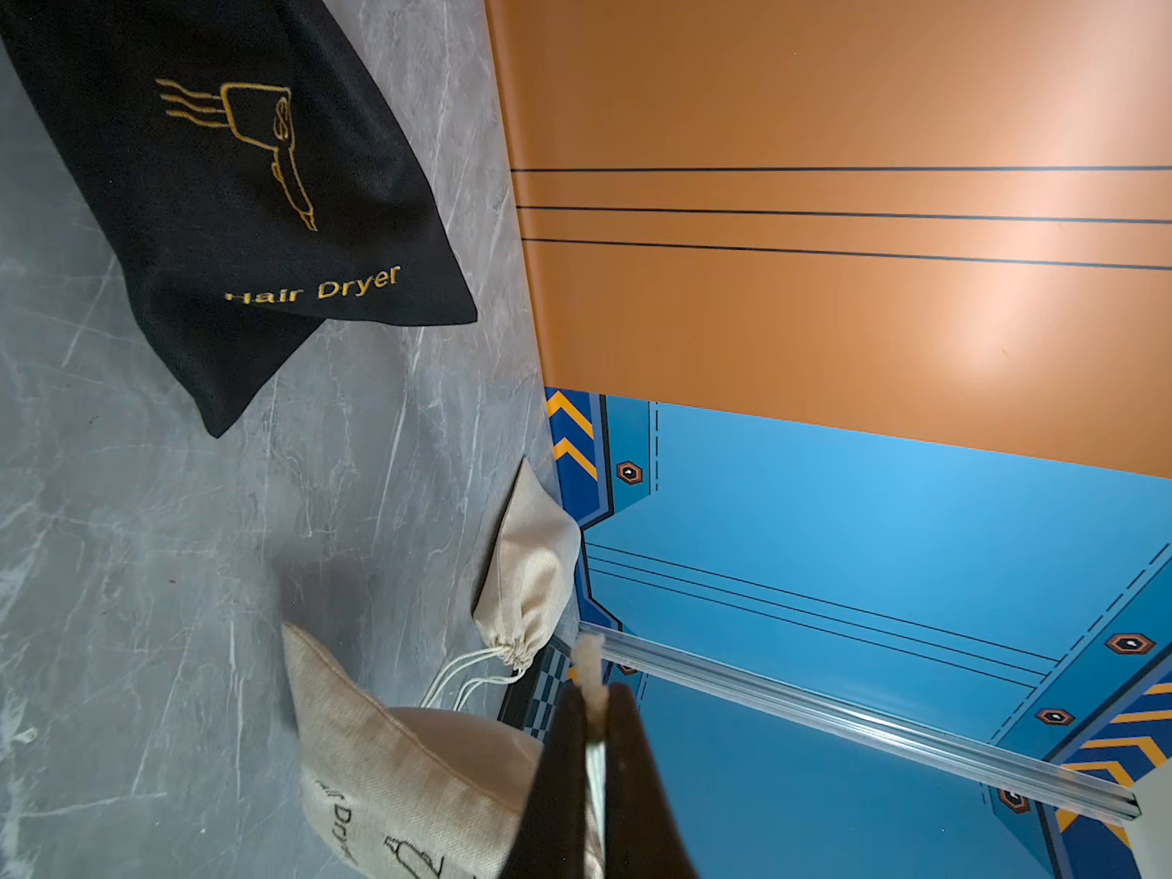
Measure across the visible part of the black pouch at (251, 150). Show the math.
Actual size ≈ 14.4 cm
Endpoints: (100, 223), (378, 90)
Apparent size = √((378 - 100)² + (223 - 90)²) = 308 px
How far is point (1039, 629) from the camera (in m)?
0.68
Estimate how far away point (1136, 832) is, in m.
0.77
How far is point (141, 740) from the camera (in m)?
0.27
